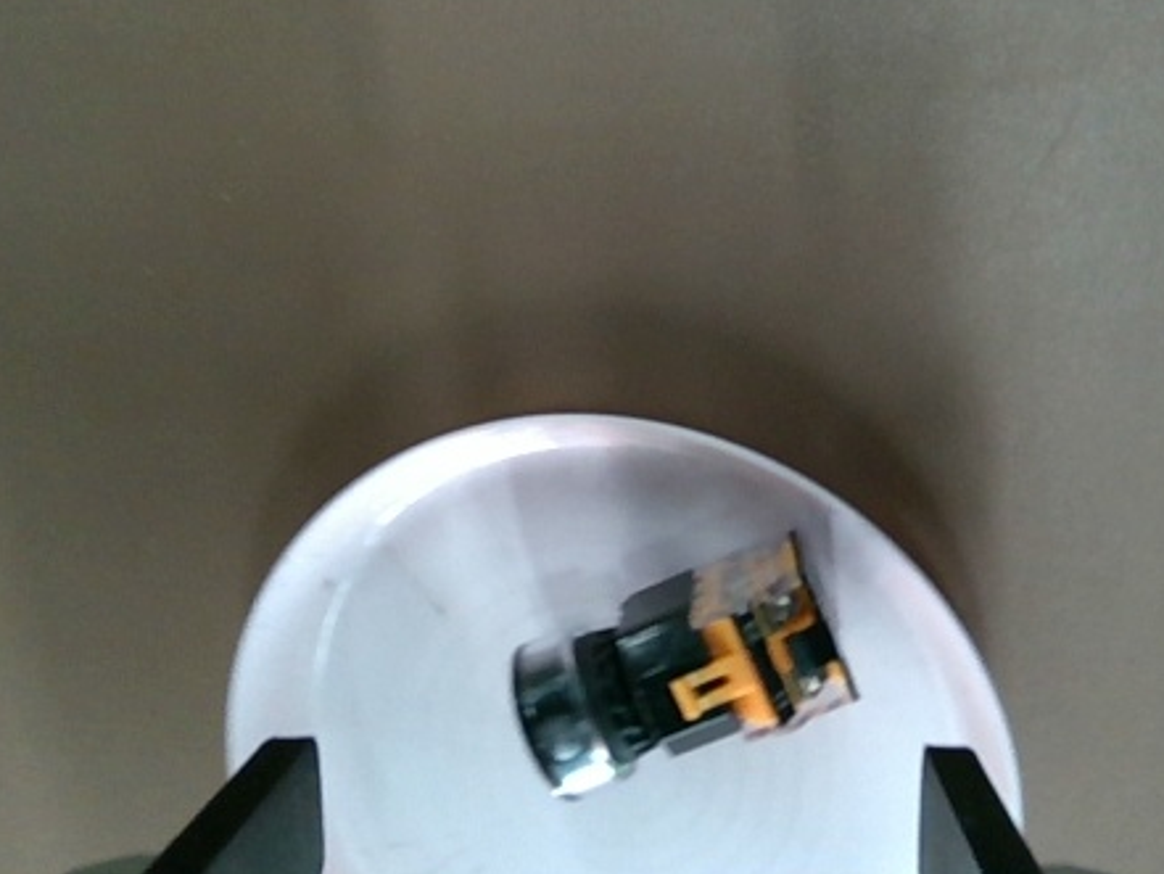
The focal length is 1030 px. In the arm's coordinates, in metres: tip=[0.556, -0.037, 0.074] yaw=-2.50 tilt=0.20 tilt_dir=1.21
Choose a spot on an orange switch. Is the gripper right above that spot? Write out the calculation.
Orange switch: pixel (690, 687)
Spot straight below the gripper: (677, 648)
Error right in the image ≈ 0.004 m
Error up in the image ≈ -0.007 m
Image right, in the arm's axes = (cos(yaw), sin(yaw)) = (cos(-2.50), sin(-2.50)) = (-0.801, -0.598)
Image up, in the arm's axes = (-sin(yaw), cos(yaw)) = (0.598, -0.801)
Move = error right · image right + error up · image up = 0.004 · (-0.801, -0.598) + (-0.007) · (0.598, -0.801) = (-0.007, 0.003) m
Goal = tip + move = (0.556, -0.037) + (-0.007, 0.003) = (0.549, -0.034) m
Distance to move = √((-0.007)² + 0.003²) = 0.008 m
Lined up (within 0.02 m)? 0.008 < 0.02, so yes
